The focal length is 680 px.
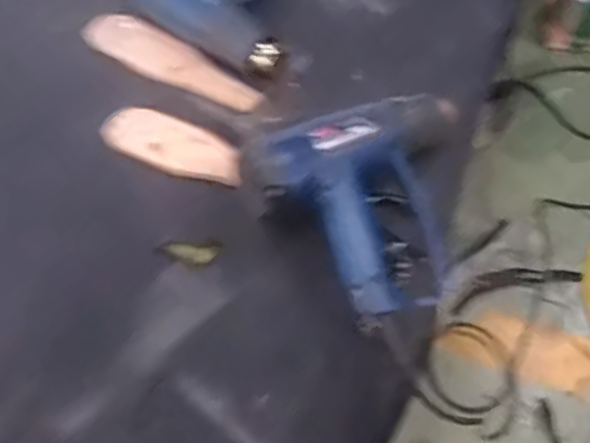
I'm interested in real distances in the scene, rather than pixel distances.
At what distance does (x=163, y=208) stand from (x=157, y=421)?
214 millimetres

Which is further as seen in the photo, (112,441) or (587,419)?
(587,419)

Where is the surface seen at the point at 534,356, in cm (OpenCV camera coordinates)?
(33.9, 19.0, 94.2)

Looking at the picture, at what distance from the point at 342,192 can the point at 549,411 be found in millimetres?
494

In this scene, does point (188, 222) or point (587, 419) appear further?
point (587, 419)

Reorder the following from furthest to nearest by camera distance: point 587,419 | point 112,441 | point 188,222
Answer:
point 587,419 > point 188,222 > point 112,441

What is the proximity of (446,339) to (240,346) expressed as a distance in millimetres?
407

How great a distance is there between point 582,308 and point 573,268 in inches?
2.71

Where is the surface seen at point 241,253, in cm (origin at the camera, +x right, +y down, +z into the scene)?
(-5.0, 3.1, 66.7)

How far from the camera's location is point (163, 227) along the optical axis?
0.700 m

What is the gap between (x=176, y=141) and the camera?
736 mm

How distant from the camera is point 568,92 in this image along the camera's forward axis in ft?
3.910

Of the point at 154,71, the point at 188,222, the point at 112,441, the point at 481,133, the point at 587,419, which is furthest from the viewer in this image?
the point at 481,133

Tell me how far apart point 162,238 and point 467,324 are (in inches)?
19.43

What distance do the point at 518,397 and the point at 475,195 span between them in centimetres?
30.8

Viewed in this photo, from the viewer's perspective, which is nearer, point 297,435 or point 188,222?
point 297,435

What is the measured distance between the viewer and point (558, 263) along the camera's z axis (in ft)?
3.299

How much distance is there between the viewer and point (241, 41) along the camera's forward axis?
0.783m

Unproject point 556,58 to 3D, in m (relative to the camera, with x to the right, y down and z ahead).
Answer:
(0.490, -0.307, 1.226)

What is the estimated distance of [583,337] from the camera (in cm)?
95.9

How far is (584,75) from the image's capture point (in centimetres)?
120.4

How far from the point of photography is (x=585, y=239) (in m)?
1.042

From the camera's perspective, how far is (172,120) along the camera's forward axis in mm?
746
